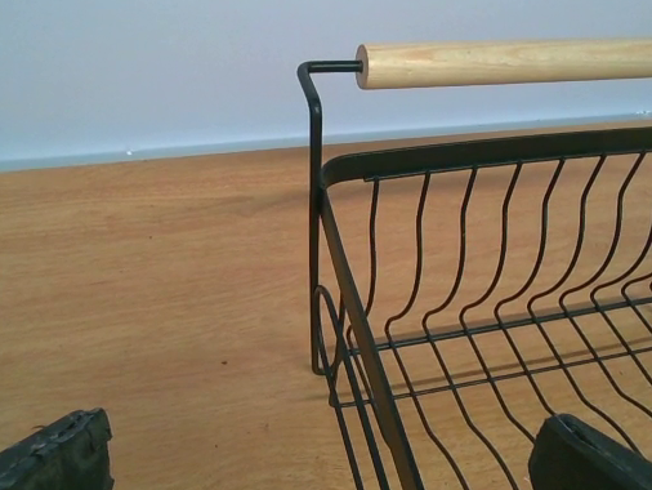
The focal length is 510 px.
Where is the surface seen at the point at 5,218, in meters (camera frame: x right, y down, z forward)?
(-0.256, -0.021, 0.398)

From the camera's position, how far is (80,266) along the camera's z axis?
1.216 ft

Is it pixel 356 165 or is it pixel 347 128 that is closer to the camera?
pixel 356 165

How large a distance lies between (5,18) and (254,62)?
0.644 ft

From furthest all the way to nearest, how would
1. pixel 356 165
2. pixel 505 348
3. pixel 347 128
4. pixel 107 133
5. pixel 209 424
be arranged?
pixel 347 128 > pixel 107 133 > pixel 505 348 > pixel 209 424 > pixel 356 165

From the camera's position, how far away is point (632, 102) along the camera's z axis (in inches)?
24.69

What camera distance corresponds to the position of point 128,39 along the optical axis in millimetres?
419

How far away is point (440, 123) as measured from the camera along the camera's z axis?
1.879 feet

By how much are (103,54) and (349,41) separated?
0.217m

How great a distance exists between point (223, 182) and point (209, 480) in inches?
10.25

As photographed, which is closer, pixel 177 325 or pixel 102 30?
pixel 177 325

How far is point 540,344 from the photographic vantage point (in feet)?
1.179

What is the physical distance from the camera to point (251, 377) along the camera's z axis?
32.0cm

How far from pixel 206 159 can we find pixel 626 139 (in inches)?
13.42

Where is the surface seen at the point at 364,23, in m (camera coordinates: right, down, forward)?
(0.035, -0.202, 0.467)

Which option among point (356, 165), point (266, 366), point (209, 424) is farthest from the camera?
point (266, 366)

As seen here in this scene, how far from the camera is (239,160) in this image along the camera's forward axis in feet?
1.568

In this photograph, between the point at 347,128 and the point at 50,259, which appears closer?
the point at 50,259

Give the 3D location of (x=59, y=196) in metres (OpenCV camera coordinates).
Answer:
(-0.224, -0.041, 0.421)

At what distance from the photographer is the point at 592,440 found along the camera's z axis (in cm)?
7.7

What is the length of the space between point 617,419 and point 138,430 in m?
0.300

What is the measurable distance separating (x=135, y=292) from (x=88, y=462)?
0.953 feet

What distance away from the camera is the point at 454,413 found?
315 millimetres
